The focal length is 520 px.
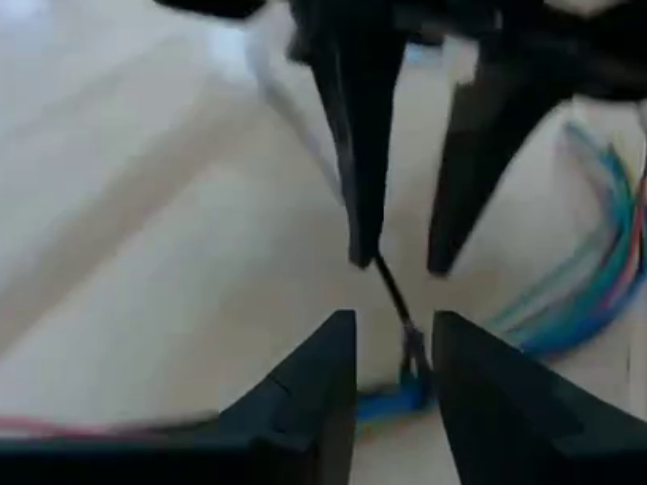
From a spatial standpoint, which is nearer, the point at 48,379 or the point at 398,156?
the point at 48,379

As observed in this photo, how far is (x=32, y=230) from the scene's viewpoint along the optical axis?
8.05 inches

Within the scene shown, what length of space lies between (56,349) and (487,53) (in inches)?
6.96

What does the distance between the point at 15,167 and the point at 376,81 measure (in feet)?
0.541

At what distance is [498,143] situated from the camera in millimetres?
174

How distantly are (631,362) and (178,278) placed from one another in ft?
0.570

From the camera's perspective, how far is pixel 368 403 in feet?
0.559

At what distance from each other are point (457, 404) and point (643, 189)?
0.222 meters

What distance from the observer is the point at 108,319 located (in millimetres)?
182

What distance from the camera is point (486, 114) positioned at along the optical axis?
172mm

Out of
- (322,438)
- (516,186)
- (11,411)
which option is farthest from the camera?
(516,186)

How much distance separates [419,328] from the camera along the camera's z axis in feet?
0.611

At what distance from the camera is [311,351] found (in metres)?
0.084

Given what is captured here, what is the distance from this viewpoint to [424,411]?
6.67 inches

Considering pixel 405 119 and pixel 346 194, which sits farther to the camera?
pixel 405 119

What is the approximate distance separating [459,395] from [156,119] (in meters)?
0.221

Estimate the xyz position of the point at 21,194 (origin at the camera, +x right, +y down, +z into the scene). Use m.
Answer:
(-0.124, -0.020, 0.217)

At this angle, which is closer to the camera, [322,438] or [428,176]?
[322,438]

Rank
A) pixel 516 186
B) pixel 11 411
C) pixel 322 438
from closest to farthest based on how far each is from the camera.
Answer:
pixel 322 438 → pixel 11 411 → pixel 516 186

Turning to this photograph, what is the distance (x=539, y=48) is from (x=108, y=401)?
182 mm

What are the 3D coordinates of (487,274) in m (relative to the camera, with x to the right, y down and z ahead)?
(0.067, 0.013, 0.205)

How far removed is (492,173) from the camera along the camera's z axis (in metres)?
0.177

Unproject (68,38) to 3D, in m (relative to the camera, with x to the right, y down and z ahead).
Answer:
(-0.149, -0.120, 0.308)
